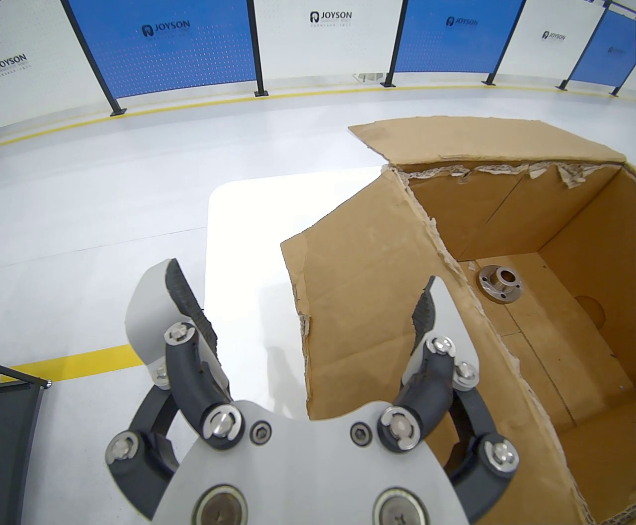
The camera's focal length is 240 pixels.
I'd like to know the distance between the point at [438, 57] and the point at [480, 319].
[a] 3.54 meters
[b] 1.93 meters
a
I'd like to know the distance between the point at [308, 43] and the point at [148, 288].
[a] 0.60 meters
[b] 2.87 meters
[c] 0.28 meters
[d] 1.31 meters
b
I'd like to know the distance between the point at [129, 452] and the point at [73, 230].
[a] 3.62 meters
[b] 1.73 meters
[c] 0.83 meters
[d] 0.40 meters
b
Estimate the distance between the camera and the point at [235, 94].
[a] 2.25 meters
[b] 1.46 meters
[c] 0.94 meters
a
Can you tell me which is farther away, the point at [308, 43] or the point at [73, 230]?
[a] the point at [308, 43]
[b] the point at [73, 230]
a
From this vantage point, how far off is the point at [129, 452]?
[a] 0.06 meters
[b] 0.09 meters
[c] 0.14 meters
a
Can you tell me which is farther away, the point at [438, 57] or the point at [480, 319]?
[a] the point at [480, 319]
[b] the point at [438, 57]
b
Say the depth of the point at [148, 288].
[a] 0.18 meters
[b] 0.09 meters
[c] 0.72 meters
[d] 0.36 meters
b
